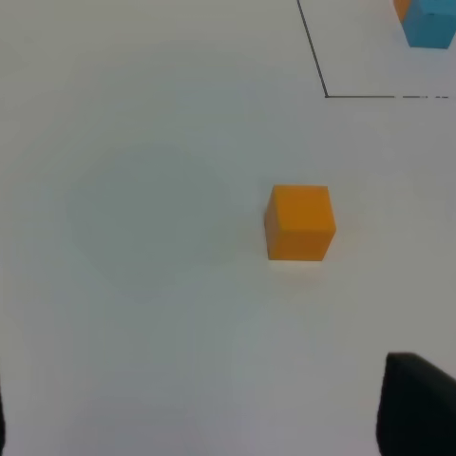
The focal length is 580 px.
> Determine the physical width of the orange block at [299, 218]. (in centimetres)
4.2 centimetres
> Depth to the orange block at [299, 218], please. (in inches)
12.5 inches
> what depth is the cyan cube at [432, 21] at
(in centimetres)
46.6 centimetres
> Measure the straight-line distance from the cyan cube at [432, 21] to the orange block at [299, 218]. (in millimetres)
258 millimetres
